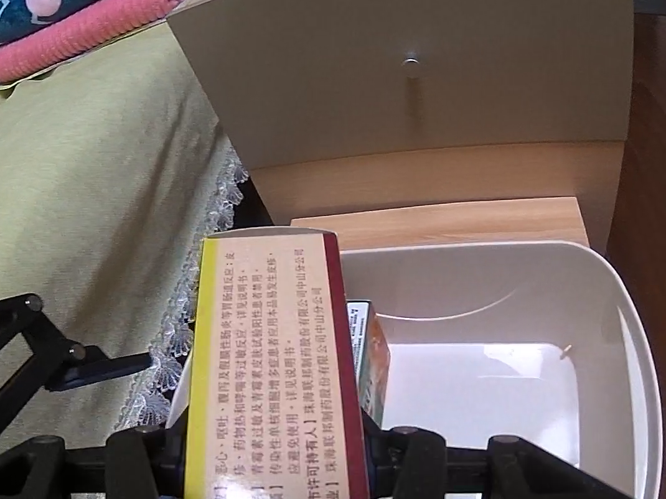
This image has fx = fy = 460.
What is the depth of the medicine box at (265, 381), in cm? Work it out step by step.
Actual span: about 3.5 cm
Edges: (190, 379), (355, 385)
Span in pixels = sqrt((355 - 190)^2 + (385 - 379)^2) = 165 px
Distance = focal length * actual span / span in pixels = 460 * 3.5 / 165 = 9.8 cm
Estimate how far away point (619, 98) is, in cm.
29.1
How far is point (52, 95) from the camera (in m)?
0.573
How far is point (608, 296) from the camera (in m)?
0.233
